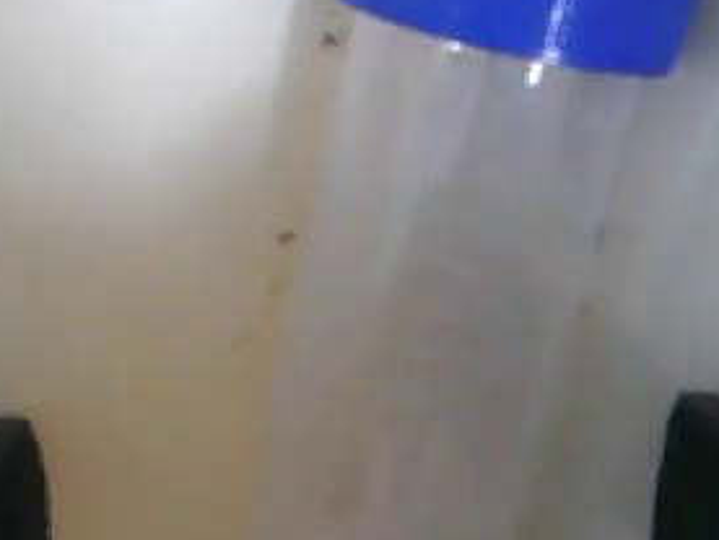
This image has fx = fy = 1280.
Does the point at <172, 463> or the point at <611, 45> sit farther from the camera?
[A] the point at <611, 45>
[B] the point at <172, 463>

[B] the point at <172, 463>

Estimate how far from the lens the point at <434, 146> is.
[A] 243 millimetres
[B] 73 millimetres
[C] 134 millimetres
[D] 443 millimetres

[C] 134 millimetres

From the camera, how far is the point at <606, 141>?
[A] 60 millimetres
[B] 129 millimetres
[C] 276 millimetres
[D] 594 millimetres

[B] 129 millimetres

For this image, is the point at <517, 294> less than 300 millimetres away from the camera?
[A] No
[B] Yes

[B] Yes

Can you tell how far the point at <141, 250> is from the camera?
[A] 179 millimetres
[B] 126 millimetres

[B] 126 millimetres

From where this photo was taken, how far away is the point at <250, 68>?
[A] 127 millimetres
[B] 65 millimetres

[A] 127 millimetres

